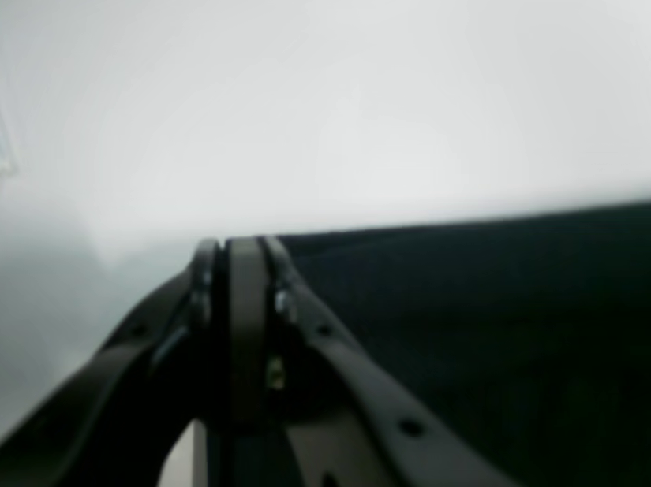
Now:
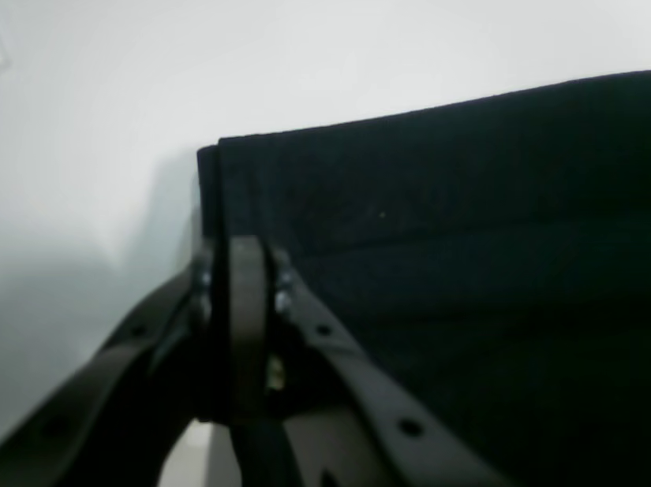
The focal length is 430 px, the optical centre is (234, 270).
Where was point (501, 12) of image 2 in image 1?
[497, 191]
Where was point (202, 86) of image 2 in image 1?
[210, 221]
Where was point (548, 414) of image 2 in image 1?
out of view
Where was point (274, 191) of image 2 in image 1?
hidden
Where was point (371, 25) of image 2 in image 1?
[377, 186]
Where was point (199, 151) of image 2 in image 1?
hidden
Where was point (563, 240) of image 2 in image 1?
[545, 426]
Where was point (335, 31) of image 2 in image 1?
[343, 186]
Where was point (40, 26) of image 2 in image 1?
[53, 138]
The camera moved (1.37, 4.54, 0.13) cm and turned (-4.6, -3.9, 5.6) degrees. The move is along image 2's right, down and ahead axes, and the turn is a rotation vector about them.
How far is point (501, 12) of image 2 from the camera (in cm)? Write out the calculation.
Same point in image 1: (497, 191)
Lens distortion: small
Without the rotation = (497, 191) rotated by (4.6, 3.9, -5.6) degrees = (534, 121)
Disparity in y = 121 - 12 = 109 px
Pixels from centre = 121 - 270 = -149 px
Depth = (focal length * move down - pixels from centre * move ahead) / disparity = (430 * 4.54 - (-149) * 0.13) / 109 = (1952.2 - (-19.37)) / 109 = 1971.57 / 109 = 18.1 cm
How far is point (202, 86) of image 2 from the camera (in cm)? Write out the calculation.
Same point in image 1: (210, 221)
Lens distortion: small
Without the rotation = (210, 221) rotated by (4.6, 3.9, -5.6) degrees = (233, 187)
Disparity in y = 187 - 86 = 101 px
Pixels from centre = 187 - 270 = -83 px
Depth = (focal length * move down - pixels from centre * move ahead) / disparity = (430 * 4.54 - (-83) * 0.13) / 101 = (1952.2 - (-10.79)) / 101 = 1962.99 / 101 = 19.4 cm
